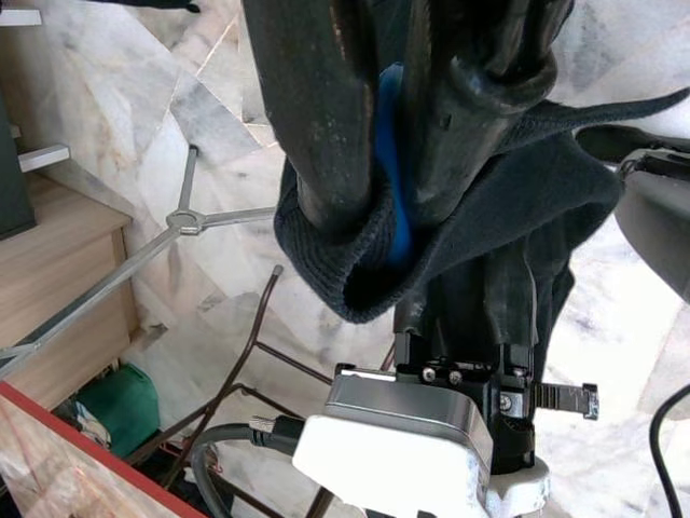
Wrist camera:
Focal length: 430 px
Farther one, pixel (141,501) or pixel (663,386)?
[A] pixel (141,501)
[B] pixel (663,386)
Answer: B
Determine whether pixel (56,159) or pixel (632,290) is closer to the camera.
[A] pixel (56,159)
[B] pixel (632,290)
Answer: B
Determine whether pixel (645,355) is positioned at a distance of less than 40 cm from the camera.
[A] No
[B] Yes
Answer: A
